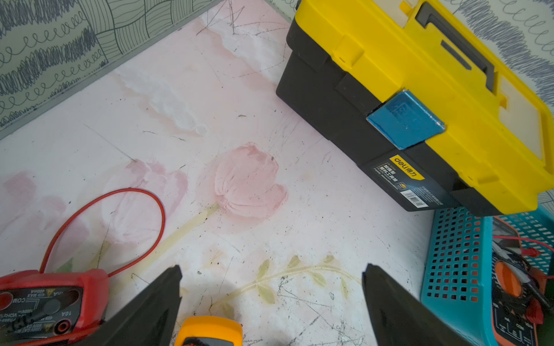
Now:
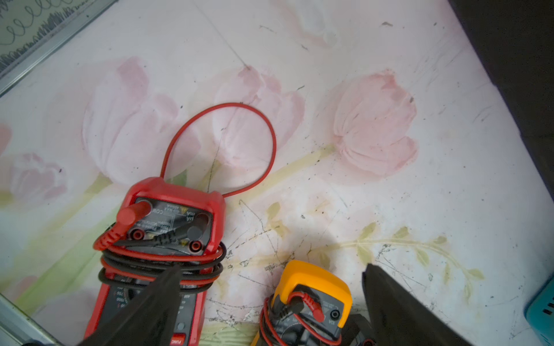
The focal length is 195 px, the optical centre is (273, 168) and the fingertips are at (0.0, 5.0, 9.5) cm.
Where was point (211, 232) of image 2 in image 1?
[80, 307]
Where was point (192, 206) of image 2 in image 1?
[60, 285]
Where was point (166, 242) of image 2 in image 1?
[22, 326]
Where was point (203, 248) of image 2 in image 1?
[72, 327]
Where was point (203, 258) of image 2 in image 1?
[69, 336]
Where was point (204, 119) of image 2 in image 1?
[92, 208]
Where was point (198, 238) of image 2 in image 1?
[64, 317]
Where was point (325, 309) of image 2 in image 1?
out of view
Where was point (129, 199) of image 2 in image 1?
out of view
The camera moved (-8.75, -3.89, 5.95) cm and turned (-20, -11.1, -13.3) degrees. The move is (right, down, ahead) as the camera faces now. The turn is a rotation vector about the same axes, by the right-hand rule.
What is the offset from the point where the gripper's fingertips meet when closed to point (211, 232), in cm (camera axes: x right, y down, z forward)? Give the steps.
In image 1: (80, 307)
Lens distortion: small
Corrected for the turn = (80, 307) rotated by (20, 11.1, 13.3) degrees = (147, 180)
Shift in x = 147 - 211 = -64 px
Pixels from centre = 147 - 273 = -126 px
Depth = (focal length * move right - pixels from centre * move ahead) / shift = (195 * (-8.75) - (-126) * 5.95) / (-64) = (-1706.25 - (-749.7)) / (-64) = -956.55 / (-64) = 14.9 cm
Right of the camera: about -4.8 cm
Down from the camera: about 4.7 cm
From the fingertips = (right, down, depth) - fingertips = (-4.8, 4.7, 14.9) - (0.0, 5.0, 9.5) = (-4.8, -0.3, 5.4) cm
Between the fingers? no
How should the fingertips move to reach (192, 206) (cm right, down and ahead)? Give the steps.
In image 1: (60, 285)
Lens distortion: small
Corrected for the turn = (60, 285) rotated by (20, 11.1, 13.3) degrees = (133, 161)
Shift in x = 133 - 192 = -59 px
Pixels from centre = 133 - 273 = -140 px
Depth = (focal length * move right - pixels from centre * move ahead) / shift = (195 * (-8.75) - (-140) * 5.95) / (-59) = (-1706.25 - (-833)) / (-59) = -873.25 / (-59) = 14.8 cm
Right of the camera: about -6.2 cm
Down from the camera: about 2.7 cm
From the fingertips = (right, down, depth) - fingertips = (-6.2, 2.7, 14.8) - (0.0, 5.0, 9.5) = (-6.2, -2.3, 5.3) cm
Between the fingers? no
